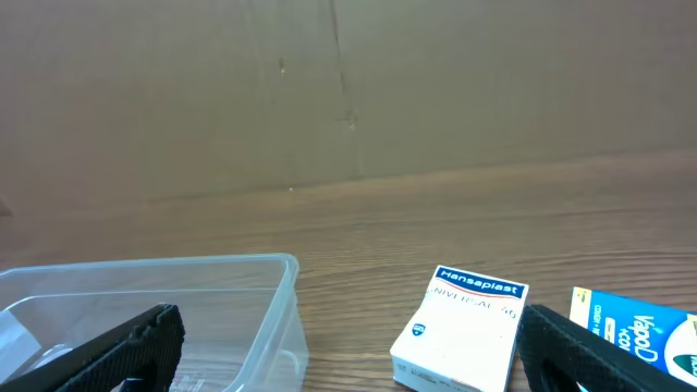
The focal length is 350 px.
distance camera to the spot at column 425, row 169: 62 centimeters
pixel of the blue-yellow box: column 643, row 332
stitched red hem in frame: Nope
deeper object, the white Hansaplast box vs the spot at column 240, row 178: The spot at column 240, row 178
